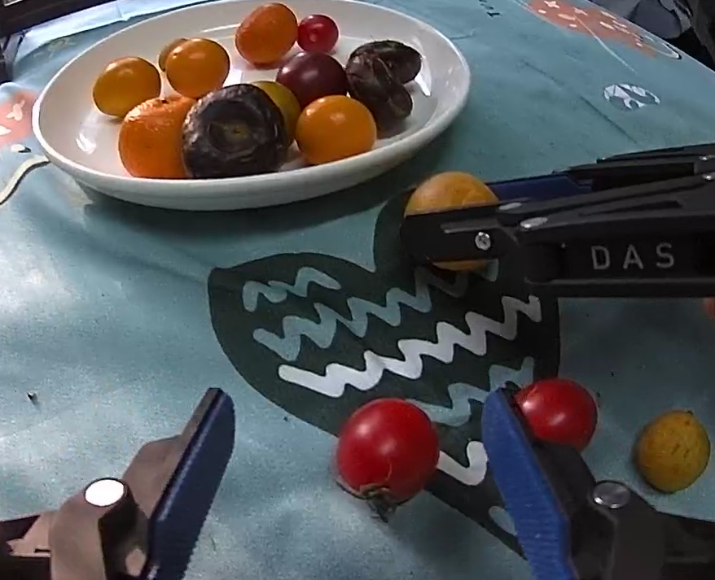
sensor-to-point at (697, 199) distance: 9.2 centimetres
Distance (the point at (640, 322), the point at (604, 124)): 16.3 centimetres
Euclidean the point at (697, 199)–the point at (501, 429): 6.8 centimetres
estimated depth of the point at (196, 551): 12.9 centimetres
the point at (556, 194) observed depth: 17.6 centimetres
